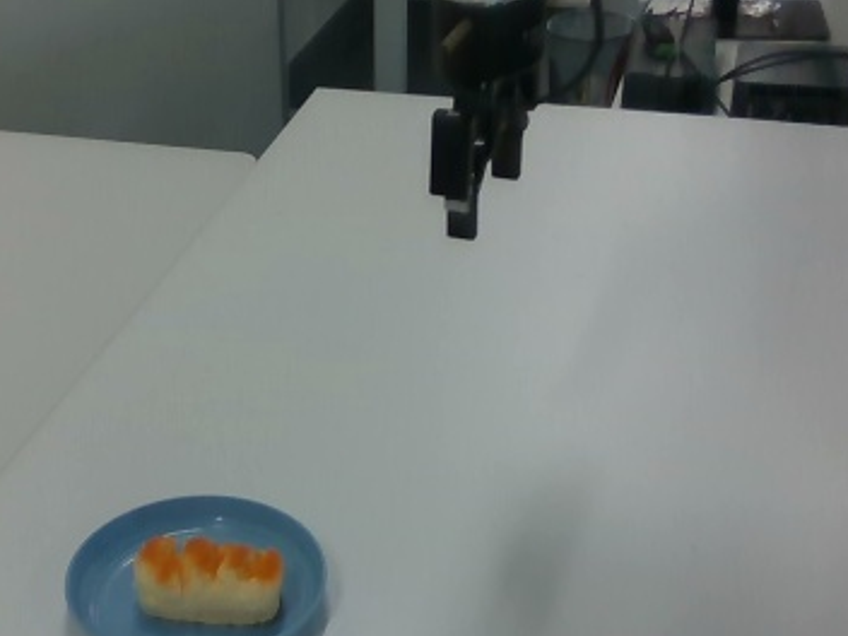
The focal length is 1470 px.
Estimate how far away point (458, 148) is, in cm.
98.1
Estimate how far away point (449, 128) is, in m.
0.98
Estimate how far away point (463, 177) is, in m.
0.99
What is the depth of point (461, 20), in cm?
96.3
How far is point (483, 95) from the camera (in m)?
0.99
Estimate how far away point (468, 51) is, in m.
0.97
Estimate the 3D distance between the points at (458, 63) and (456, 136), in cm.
4.9
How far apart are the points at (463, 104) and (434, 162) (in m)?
0.04
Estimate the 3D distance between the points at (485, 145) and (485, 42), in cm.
7.4
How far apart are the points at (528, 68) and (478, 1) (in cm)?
6.7
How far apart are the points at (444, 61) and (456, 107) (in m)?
0.03
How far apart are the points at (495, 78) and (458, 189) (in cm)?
7.5
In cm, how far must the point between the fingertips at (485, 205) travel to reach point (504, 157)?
4.6
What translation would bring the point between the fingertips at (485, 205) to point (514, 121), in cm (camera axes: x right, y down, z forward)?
1.8, -5.9, -1.4
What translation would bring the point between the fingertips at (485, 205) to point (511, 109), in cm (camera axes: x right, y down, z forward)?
1.5, -6.5, -2.1
